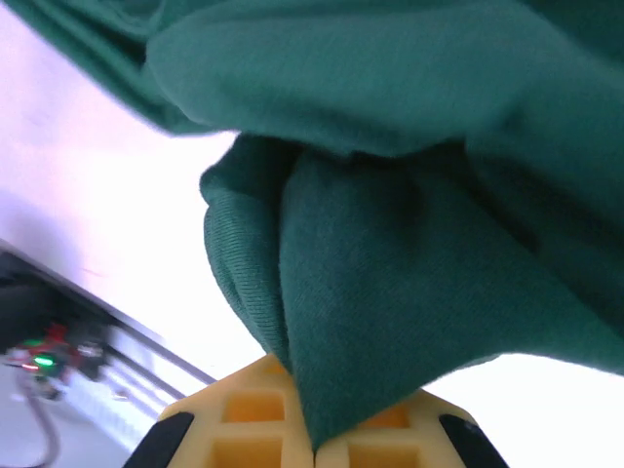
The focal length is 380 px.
distance from camera to the spot at (413,166): 9.0 centimeters
est. distance the spot at (548,323) to the spot at (413,166): 4.3 centimeters
closer to viewer the spot at (146,327) vs the spot at (30,121): the spot at (146,327)
estimated depth of the spot at (346,301): 6.7 centimeters
